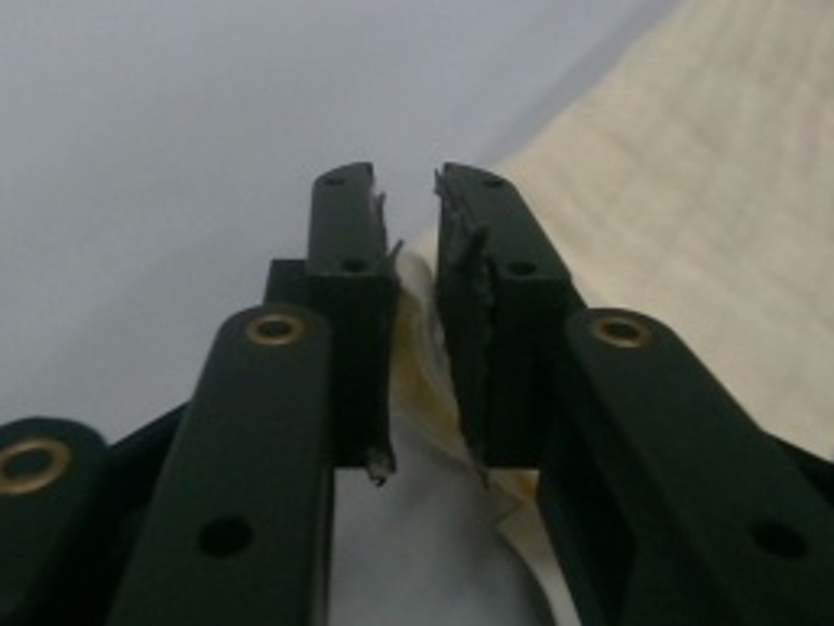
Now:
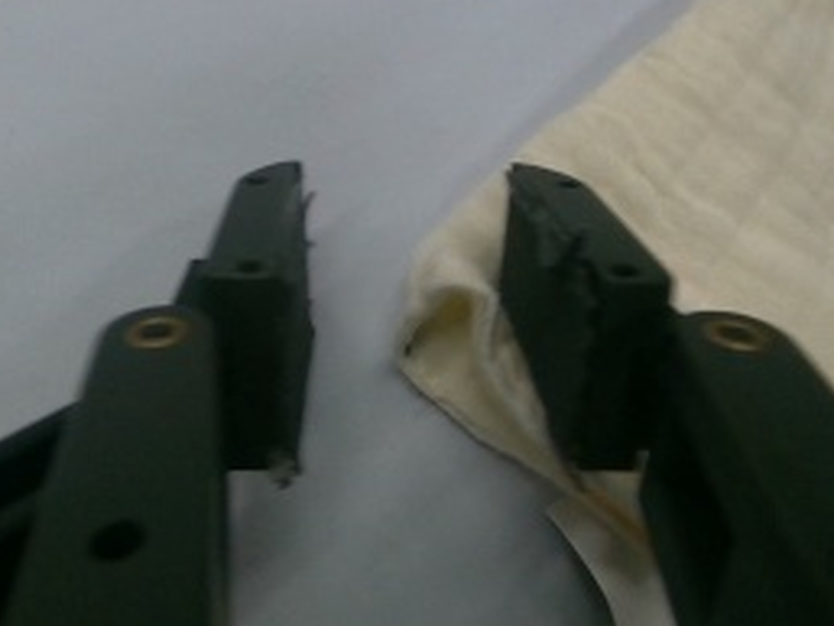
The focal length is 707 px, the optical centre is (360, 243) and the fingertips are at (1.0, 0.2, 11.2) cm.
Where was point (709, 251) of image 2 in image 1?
[638, 276]
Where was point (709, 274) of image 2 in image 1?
[639, 296]
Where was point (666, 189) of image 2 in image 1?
[601, 221]
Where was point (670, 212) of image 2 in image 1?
[604, 241]
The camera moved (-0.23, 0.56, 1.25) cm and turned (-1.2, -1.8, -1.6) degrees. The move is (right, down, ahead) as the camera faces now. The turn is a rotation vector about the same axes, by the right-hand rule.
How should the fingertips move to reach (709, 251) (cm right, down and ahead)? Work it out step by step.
In image 1: (638, 276)
Lens distortion: small
With the camera's turn undone = (638, 276) rotated by (1.2, 1.8, 1.6) degrees = (663, 270)
Parallax in x = 663 − 709 = -46 px
Pixels from centre = 663 − 360 = 303 px
Depth = (focal length × move right − pixels from centre × move ahead) ÷ parallax = (707 × (-0.23) − 303 × 1.25) ÷ (-46) = (-162.61 − 378.75) ÷ (-46) = -541.36 ÷ (-46) = 11.8 cm
Right of the camera = (x − centre x) × depth ÷ focal length = (709 − 360) × 11.8 ÷ 707 = 5.8 cm
Down from the camera = (y − centre y) × depth ÷ focal length = (251 − 243) × 11.8 ÷ 707 = 0.1 cm
Offset = (right, down, depth) − fingertips = (5.8, 0.1, 11.8) − (1.0, 0.2, 11.2) = (4.8, -0.1, 0.6) cm
Would closing now pinch that exact spot? maybe
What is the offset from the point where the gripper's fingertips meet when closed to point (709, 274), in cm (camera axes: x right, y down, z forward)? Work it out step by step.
In image 1: (639, 296)
Lens distortion: small
With the camera's turn undone = (639, 296) rotated by (1.2, 1.8, 1.6) degrees = (663, 290)
Parallax in x = 663 − 709 = -46 px
Pixels from centre = 663 − 360 = 303 px
Depth = (focal length × move right − pixels from centre × move ahead) ÷ parallax = (707 × (-0.23) − 303 × 1.25) ÷ (-46) = (-162.61 − 378.75) ÷ (-46) = -541.36 ÷ (-46) = 11.8 cm
Right of the camera = (x − centre x) × depth ÷ focal length = (709 − 360) × 11.8 ÷ 707 = 5.8 cm
Down from the camera = (y − centre y) × depth ÷ focal length = (274 − 243) × 11.8 ÷ 707 = 0.5 cm
Offset = (right, down, depth) − fingertips = (5.8, 0.5, 11.8) − (1.0, 0.2, 11.2) = (4.8, 0.3, 0.6) cm
Would closing now pinch that exact spot? maybe
